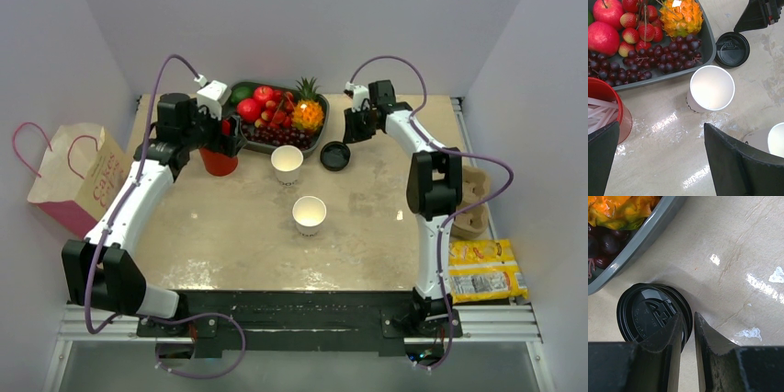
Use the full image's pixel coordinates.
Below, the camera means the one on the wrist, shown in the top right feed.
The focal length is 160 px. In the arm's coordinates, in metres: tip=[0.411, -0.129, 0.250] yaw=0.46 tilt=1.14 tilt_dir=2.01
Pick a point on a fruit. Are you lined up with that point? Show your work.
Fruit: pixel (602, 39)
Where the gripper would land if it went straight down: (659, 139)
Gap right in the picture ≈ -0.129 m
Gap up in the picture ≈ 0.206 m
Picture right, in the arm's axes = (cos(yaw), sin(yaw)) = (cos(0.46), sin(0.46)) = (0.896, 0.444)
Picture up, in the arm's axes = (-sin(yaw), cos(yaw)) = (-0.444, 0.896)
Move = gap right × picture right + gap up × picture up = -0.129 × (0.896, 0.444) + 0.206 × (-0.444, 0.896) = (-0.207, 0.127) m
Goal = tip + move = (0.411, -0.129) + (-0.207, 0.127) = (0.204, -0.002) m
Length of the move = √((-0.207)² + 0.127²) = 0.243 m
Lined up (within 0.02 m)? 0.243 ≥ 0.02, so no
